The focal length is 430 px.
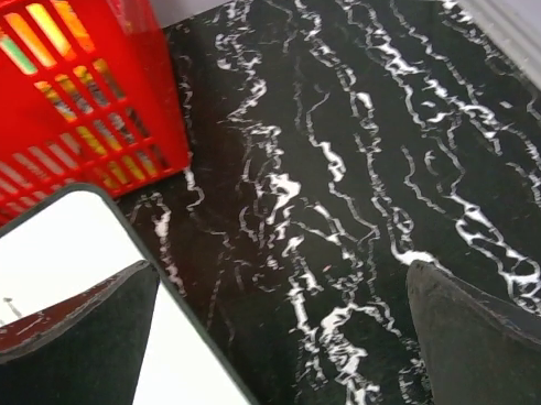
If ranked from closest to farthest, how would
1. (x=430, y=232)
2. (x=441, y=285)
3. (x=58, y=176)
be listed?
(x=441, y=285), (x=430, y=232), (x=58, y=176)

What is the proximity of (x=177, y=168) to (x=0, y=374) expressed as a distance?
38.2 cm

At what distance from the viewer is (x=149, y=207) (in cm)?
44.4

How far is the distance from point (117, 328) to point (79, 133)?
11.80 inches

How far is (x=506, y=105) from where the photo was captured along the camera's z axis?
0.393 metres

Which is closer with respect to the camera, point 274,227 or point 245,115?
point 274,227

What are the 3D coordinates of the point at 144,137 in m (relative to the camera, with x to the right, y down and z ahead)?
(-0.114, -0.059, 0.400)

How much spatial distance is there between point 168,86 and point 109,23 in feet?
0.530

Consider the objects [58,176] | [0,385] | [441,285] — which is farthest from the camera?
[58,176]

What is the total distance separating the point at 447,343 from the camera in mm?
109

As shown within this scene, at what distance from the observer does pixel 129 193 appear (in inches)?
18.22

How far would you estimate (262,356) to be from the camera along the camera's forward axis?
0.327m

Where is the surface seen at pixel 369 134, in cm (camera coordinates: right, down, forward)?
(9.6, -6.5, 41.8)

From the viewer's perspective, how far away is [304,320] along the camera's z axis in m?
0.334

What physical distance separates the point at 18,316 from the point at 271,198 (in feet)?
0.735

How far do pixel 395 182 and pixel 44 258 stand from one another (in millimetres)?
278

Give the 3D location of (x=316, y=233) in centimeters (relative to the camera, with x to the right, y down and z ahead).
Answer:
(4.0, 2.7, 37.3)

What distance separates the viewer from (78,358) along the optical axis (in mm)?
93

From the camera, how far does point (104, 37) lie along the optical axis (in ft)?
1.009

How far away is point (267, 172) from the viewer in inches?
16.81

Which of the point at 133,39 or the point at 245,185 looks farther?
the point at 245,185

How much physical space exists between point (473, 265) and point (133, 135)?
0.994ft
